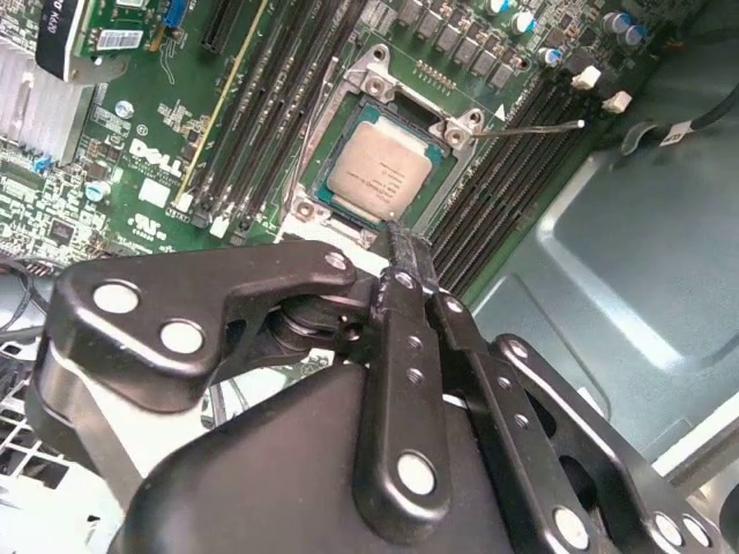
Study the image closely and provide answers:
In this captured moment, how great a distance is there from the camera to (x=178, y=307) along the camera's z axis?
2.89 inches

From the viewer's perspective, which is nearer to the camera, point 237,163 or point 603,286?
point 603,286

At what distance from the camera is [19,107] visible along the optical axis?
208 millimetres

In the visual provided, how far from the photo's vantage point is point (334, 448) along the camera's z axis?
67 mm

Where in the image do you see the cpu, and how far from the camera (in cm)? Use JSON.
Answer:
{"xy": [375, 172], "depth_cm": 23.2}

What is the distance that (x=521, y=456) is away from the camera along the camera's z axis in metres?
0.074

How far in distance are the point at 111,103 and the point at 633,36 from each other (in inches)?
9.79

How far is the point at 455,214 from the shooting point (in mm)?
250

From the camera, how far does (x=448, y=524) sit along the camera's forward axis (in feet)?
0.210

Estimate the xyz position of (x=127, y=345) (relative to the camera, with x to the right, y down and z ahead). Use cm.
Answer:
(-3.3, 1.0, 6.2)

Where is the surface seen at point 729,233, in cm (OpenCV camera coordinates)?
(12.6, -1.4, 15.7)

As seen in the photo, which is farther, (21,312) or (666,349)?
(21,312)

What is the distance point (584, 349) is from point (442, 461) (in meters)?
0.144

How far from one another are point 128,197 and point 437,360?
21.3cm

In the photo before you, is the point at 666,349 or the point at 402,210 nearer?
the point at 666,349

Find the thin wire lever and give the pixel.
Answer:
(531,128)

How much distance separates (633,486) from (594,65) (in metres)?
0.193

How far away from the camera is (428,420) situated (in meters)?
0.073

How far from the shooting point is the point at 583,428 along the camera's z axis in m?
0.098
